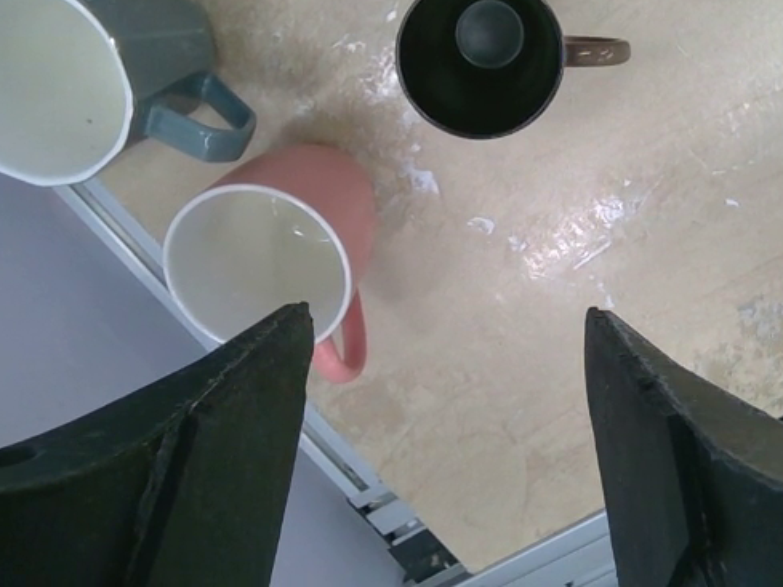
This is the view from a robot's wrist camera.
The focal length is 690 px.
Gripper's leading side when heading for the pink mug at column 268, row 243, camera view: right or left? left
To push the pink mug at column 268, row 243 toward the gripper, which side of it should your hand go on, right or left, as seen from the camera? left
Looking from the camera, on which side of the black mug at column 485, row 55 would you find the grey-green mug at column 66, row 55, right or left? left
